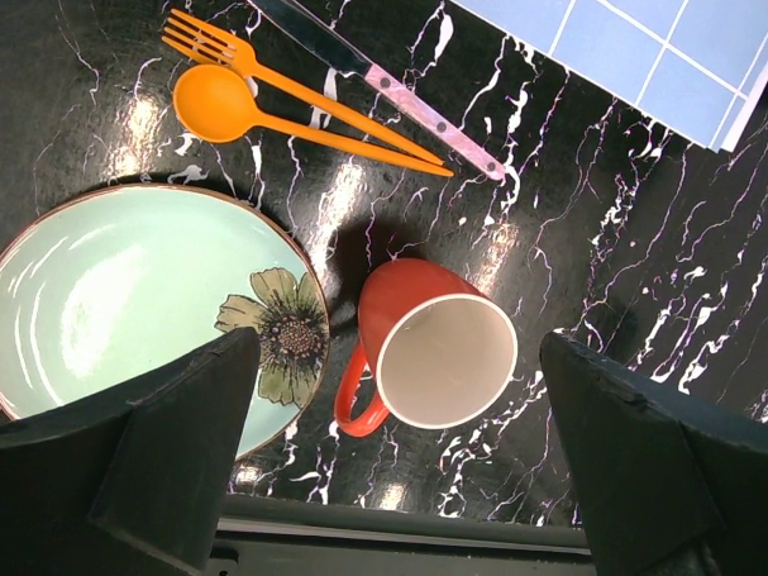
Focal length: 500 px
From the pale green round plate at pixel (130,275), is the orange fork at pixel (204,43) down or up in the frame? Up
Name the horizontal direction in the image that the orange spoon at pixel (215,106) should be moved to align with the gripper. Right
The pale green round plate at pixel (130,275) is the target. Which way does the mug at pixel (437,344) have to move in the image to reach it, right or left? Left
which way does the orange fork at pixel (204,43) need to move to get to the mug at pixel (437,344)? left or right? Right
